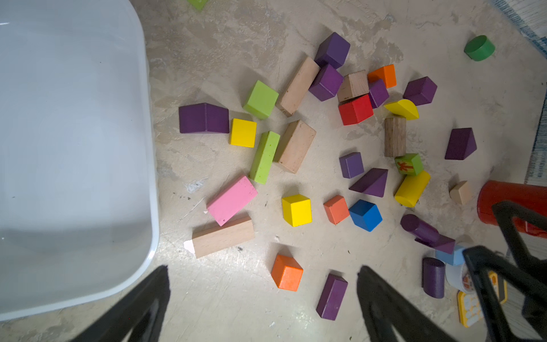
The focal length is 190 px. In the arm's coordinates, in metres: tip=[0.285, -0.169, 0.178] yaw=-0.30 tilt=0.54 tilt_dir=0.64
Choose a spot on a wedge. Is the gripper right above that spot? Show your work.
Wedge: pixel (203, 118)
Spot straight below the gripper: (224, 206)
Error right in the image ≈ -0.023 m
Error up in the image ≈ 0.093 m
Image right, in the arm's axes = (cos(yaw), sin(yaw)) = (cos(-0.30), sin(-0.30)) = (0.955, -0.296)
Image up, in the arm's axes = (-sin(yaw), cos(yaw)) = (0.296, 0.955)
Move = error right * image right + error up * image up = -0.023 * (0.955, -0.296) + 0.093 * (0.296, 0.955) = (0.006, 0.096) m
Goal = tip + move = (0.285, -0.169) + (0.006, 0.096) = (0.291, -0.073) m
Length of the move = sqrt(0.006^2 + 0.096^2) = 0.096 m
Lined up (within 0.02 m)? 0.096 >= 0.02, so no
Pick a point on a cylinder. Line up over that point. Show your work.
Cylinder: pixel (433, 277)
Spot straight below the gripper: (224, 206)
Error right in the image ≈ 0.368 m
Error up in the image ≈ -0.151 m
Image right, in the arm's axes = (cos(yaw), sin(yaw)) = (cos(-0.30), sin(-0.30)) = (0.955, -0.296)
Image up, in the arm's axes = (-sin(yaw), cos(yaw)) = (0.296, 0.955)
Move = error right * image right + error up * image up = 0.368 * (0.955, -0.296) + (-0.151) * (0.296, 0.955) = (0.307, -0.253) m
Goal = tip + move = (0.285, -0.169) + (0.307, -0.253) = (0.592, -0.422) m
Length of the move = sqrt(0.307^2 + (-0.253)^2) = 0.398 m
Already lined up (within 0.02 m)? 0.398 >= 0.02, so no
